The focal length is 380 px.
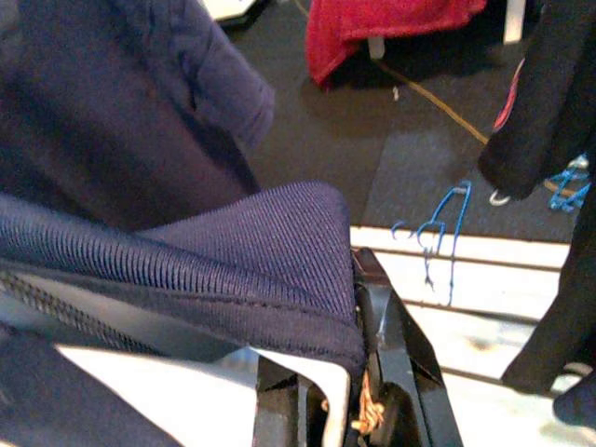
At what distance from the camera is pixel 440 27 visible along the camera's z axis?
39.95 inches

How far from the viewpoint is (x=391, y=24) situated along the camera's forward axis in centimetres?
104.4

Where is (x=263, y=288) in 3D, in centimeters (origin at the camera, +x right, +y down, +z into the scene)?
(-0.6, 1.2, 6.6)

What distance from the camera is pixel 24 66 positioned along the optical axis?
0.330 metres

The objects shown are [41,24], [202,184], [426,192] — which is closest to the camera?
[41,24]

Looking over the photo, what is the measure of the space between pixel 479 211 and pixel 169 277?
2.996 feet

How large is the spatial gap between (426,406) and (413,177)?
3.167ft

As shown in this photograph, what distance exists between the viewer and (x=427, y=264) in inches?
33.22

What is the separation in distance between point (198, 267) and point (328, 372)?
2.9 centimetres

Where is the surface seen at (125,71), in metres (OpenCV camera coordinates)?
(-0.169, -0.144, 0.363)

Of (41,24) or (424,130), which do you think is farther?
(424,130)

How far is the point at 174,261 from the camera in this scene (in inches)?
2.67

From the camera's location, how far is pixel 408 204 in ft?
3.083

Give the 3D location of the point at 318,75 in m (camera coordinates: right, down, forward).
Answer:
(0.067, -0.486, 1.273)

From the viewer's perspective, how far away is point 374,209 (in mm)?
962

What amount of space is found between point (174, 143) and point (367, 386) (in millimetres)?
402

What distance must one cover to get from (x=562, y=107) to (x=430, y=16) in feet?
2.908

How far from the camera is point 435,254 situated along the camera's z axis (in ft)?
2.791

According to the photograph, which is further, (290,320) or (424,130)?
(424,130)

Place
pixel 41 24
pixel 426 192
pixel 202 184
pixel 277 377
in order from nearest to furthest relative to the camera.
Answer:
pixel 277 377 < pixel 41 24 < pixel 202 184 < pixel 426 192

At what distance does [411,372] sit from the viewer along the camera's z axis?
0.212 ft

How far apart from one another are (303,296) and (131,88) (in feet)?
1.237

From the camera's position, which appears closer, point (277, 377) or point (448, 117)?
point (277, 377)
